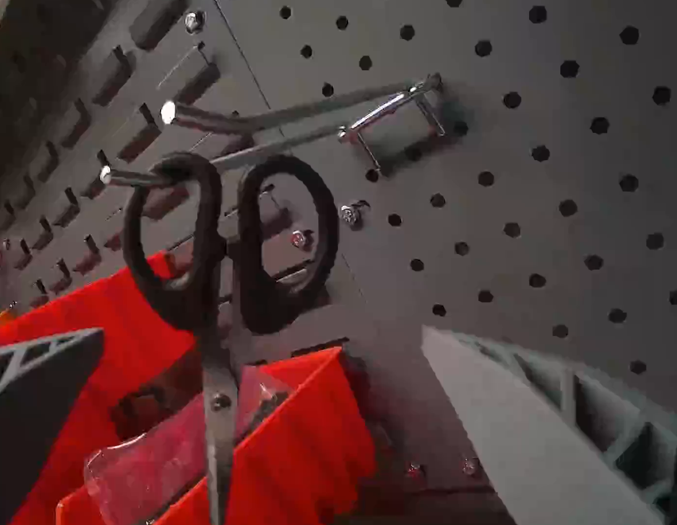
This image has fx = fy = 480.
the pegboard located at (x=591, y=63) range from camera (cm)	18
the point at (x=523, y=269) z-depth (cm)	22
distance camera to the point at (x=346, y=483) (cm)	26
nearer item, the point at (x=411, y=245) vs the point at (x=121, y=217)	point at (x=411, y=245)
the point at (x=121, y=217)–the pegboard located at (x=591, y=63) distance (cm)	33
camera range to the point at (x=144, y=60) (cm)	30
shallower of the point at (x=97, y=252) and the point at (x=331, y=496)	point at (x=331, y=496)
